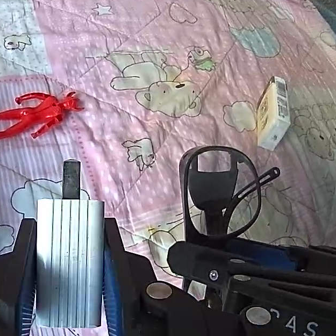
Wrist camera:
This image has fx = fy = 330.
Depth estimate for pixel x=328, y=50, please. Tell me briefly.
Somewhere near 24 inches.
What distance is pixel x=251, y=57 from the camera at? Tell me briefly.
About 19 inches.
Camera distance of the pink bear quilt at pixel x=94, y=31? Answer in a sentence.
The depth is 15 inches.
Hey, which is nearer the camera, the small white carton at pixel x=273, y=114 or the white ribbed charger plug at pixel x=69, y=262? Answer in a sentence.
It's the white ribbed charger plug.
